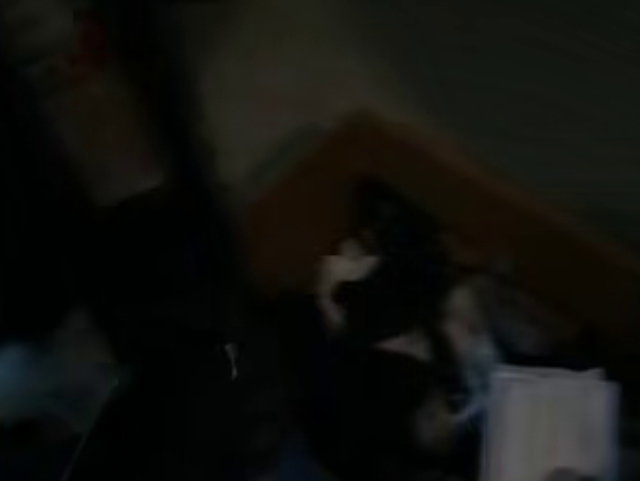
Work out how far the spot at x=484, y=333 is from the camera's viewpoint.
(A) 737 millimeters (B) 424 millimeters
(A)

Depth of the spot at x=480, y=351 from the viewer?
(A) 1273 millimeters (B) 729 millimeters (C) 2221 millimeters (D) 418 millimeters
(B)

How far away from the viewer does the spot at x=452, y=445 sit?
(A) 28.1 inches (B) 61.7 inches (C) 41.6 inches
(A)

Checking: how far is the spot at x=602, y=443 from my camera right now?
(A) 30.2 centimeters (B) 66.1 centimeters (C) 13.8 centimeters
(B)

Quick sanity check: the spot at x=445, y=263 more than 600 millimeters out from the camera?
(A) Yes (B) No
(A)

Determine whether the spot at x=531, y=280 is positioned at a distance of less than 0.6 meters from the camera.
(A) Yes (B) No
(B)

